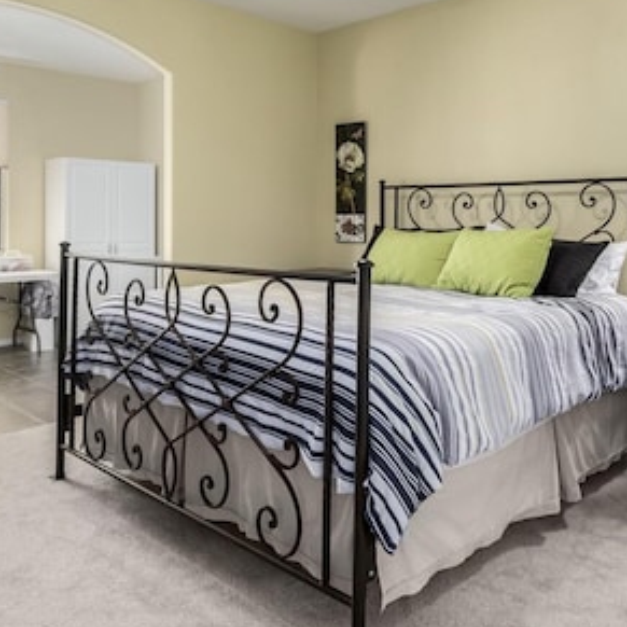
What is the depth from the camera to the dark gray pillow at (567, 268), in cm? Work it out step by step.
Opposite edges: (534, 294), (608, 242)
Real span across the line of sight ≈ 44.2 cm
Span in the image = √((608 - 534)² + (294 - 242)²) = 90 px
Focal length ≈ 680 px
Depth = focal length · real span / span in the image = 680 · 44.2 / 90 = 334.0 cm
